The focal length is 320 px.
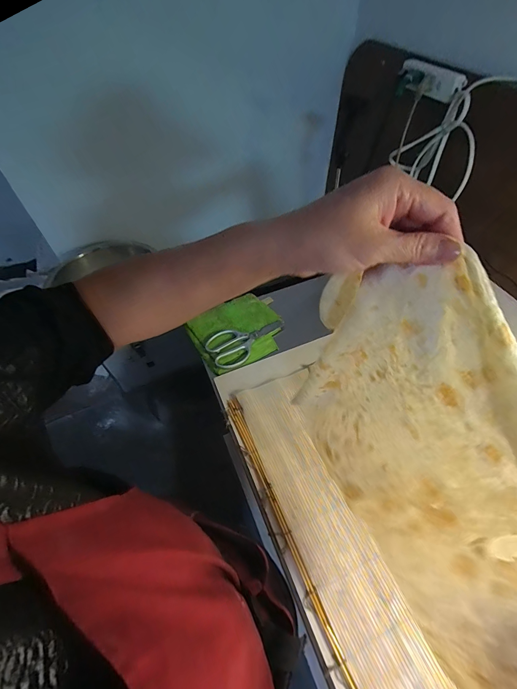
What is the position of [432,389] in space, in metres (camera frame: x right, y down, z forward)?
(0.147, 0.038, 0.268)

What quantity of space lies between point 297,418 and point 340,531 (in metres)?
0.203

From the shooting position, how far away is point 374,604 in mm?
472

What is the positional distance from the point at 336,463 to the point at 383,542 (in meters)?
0.108

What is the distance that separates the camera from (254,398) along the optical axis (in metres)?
0.677

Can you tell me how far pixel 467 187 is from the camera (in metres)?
0.841

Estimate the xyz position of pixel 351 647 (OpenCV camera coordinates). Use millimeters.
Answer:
(131, 428, 448)

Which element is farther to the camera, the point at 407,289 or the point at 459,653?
the point at 459,653

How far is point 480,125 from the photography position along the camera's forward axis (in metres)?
0.771

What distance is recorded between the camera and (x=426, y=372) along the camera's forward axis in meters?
0.266

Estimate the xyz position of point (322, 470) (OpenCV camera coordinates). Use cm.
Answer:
(11.9, 23.4, 59.1)

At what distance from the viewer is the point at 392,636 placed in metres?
0.454

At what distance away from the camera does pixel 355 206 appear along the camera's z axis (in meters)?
0.216

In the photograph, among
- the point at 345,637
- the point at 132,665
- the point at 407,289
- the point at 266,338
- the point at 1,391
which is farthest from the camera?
the point at 266,338

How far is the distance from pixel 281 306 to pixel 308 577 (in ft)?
2.865

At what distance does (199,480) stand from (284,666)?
149.4 cm

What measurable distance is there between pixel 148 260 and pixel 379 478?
1.201ft

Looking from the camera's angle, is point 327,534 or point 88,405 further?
point 88,405

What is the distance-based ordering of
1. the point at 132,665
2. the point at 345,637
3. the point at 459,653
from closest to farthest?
the point at 132,665, the point at 459,653, the point at 345,637

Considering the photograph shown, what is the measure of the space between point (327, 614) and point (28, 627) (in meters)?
0.465

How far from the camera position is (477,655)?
26.0 cm

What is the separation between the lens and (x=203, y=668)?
190mm
